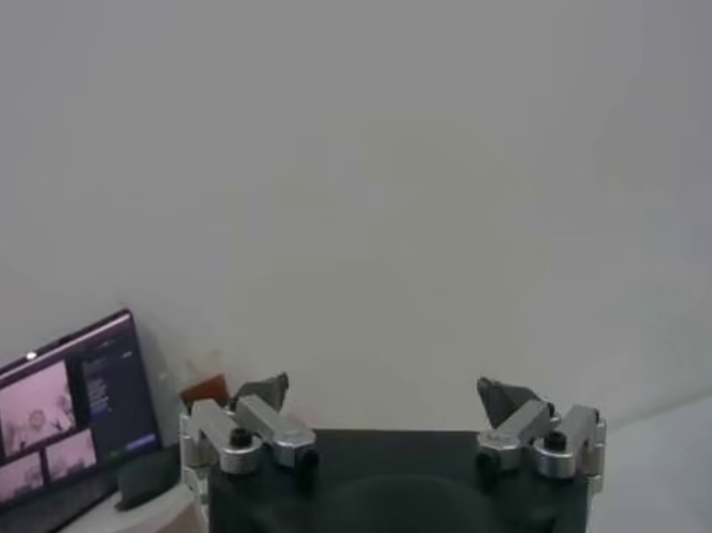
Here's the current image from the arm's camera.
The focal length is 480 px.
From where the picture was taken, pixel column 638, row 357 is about 25.4in away.
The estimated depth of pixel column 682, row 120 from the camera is 24.2in.
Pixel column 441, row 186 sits 27.2in from the camera.
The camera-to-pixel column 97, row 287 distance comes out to 33.1in.
